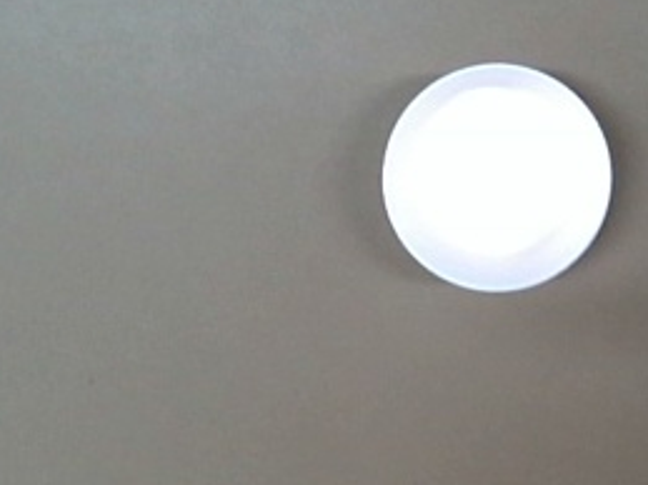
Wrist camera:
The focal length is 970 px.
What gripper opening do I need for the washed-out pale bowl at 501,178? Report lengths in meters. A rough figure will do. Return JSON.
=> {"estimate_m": 0.12}
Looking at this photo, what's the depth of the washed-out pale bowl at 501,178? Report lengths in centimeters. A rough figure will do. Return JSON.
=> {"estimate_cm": 55}
